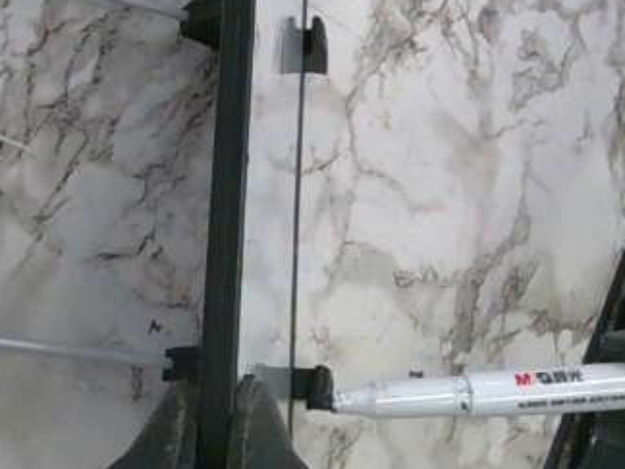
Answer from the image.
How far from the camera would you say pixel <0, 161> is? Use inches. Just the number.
12.3

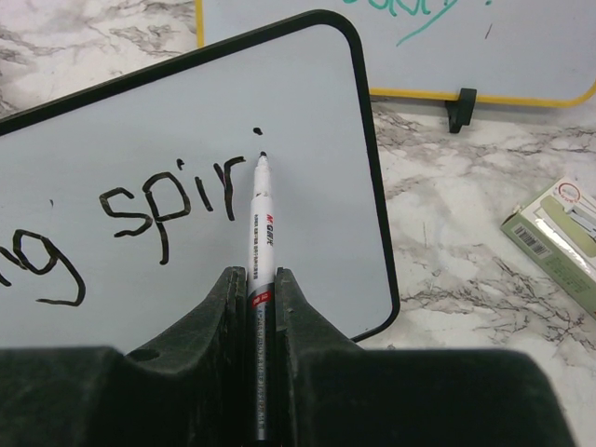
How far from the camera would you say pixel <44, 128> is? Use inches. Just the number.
6.6

